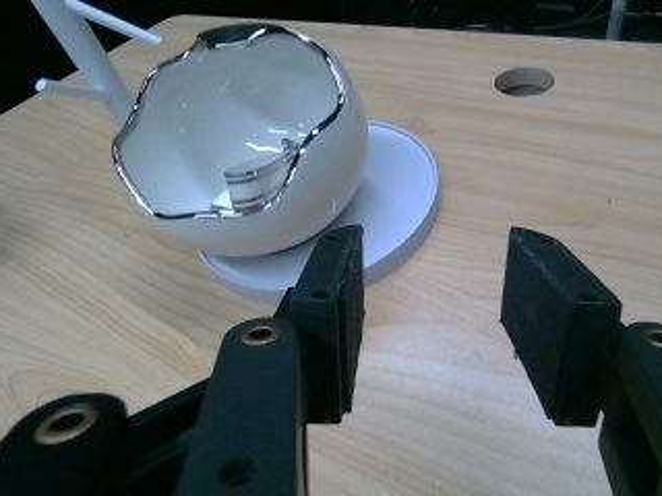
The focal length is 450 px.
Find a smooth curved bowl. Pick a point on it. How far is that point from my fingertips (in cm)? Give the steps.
Where the fingertips would meet: at (434, 274), depth ~ 11.2 cm
Smooth curved bowl: at (238, 143), depth ~ 29.7 cm
Forward = object depth - fingertip depth = 29.7 - 11.2 = 18.5 cm
Right of the fingertips ~ -11.5 cm
Down from the fingertips ~ -7.6 cm
Total distance = sqrt(forward**2 + right**2 + down**2) = sqrt(18.5**2 + (-11.5)**2 + (-7.6)**2) = 23.1 cm
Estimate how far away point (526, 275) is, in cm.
9.1
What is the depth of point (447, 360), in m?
0.224
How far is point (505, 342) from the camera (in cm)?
22.5
